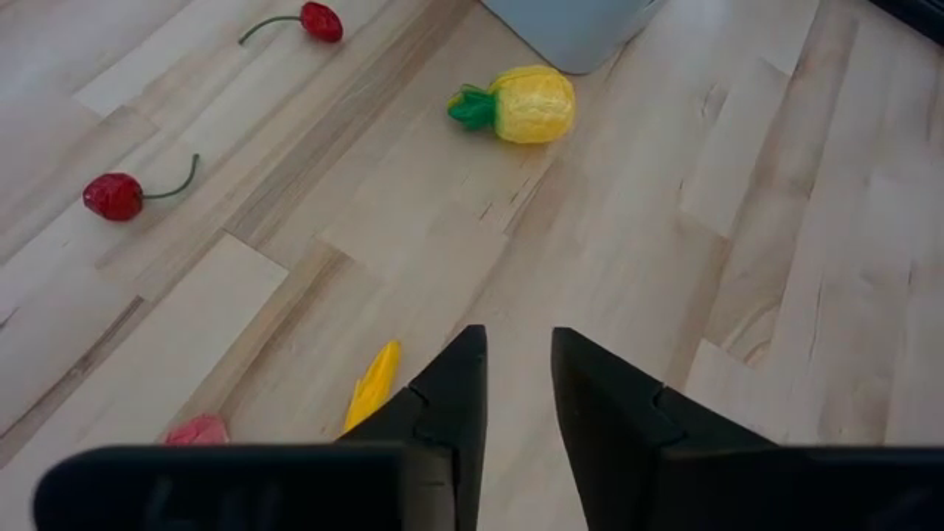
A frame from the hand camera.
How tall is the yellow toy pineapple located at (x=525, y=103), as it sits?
~4 centimeters.
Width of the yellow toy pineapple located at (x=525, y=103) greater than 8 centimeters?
No.
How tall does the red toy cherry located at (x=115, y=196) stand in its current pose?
~2 centimeters.
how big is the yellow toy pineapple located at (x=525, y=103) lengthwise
~8 centimeters.
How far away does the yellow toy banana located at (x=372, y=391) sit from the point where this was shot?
~24 centimeters.
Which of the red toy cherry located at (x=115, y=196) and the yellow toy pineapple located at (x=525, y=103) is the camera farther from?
The yellow toy pineapple.
